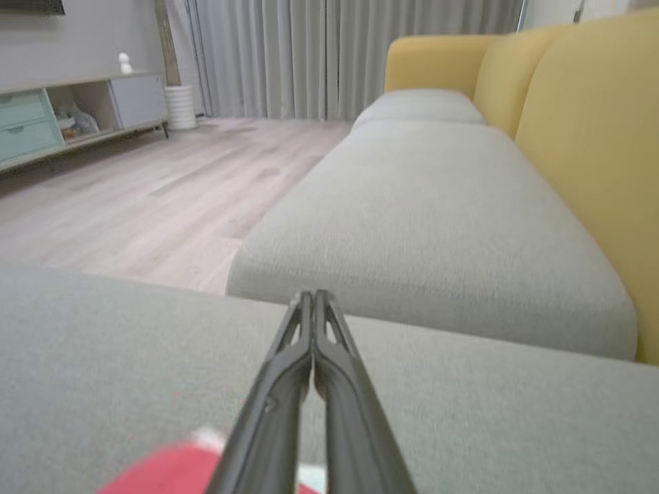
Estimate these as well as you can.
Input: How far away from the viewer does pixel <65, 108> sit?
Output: 216.0cm.
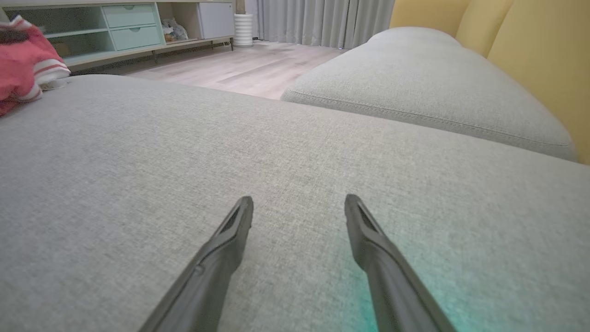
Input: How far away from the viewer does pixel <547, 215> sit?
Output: 12.9cm.
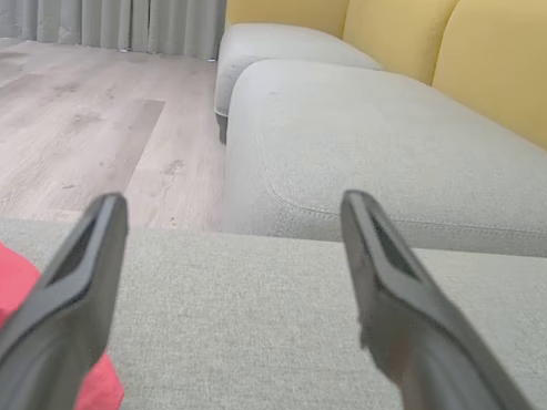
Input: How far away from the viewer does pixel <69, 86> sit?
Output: 238.2cm.
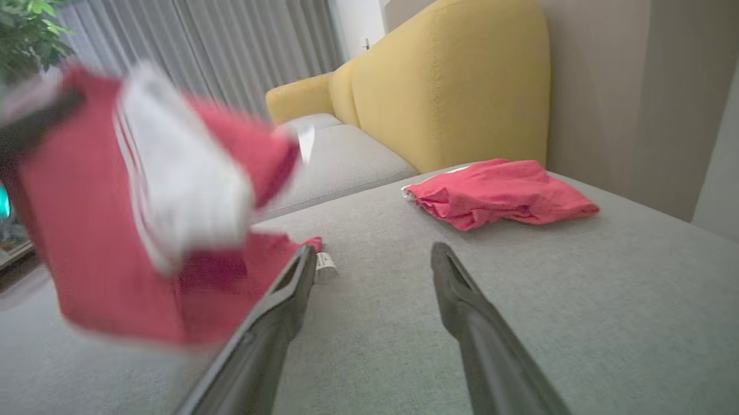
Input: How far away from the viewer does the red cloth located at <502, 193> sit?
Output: 29.5cm.
